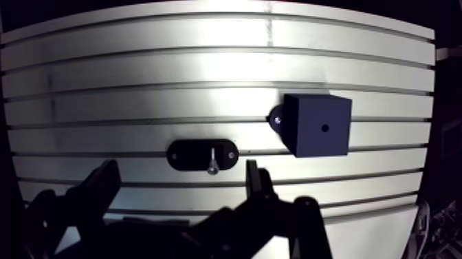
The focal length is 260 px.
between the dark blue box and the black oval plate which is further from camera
The black oval plate
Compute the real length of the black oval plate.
Around 0.101 metres
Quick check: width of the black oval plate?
Around 0.044 metres
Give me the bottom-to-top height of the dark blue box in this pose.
Around 0.070 metres
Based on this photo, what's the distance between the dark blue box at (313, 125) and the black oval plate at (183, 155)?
Around 0.180 metres
